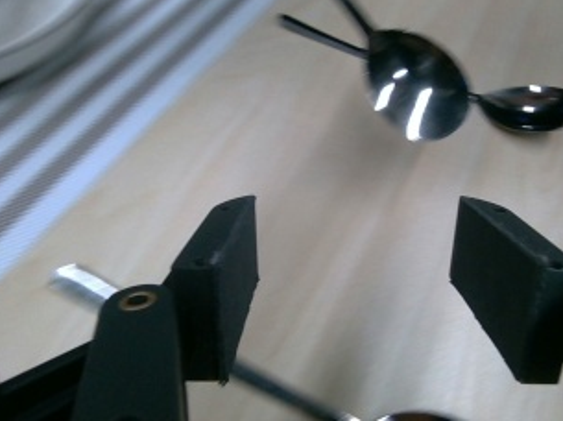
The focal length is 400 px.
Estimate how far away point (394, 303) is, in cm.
16.7
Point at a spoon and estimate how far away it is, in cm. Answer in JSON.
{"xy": [419, 95], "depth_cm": 15.6}
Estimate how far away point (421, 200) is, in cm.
19.4
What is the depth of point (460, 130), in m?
0.219
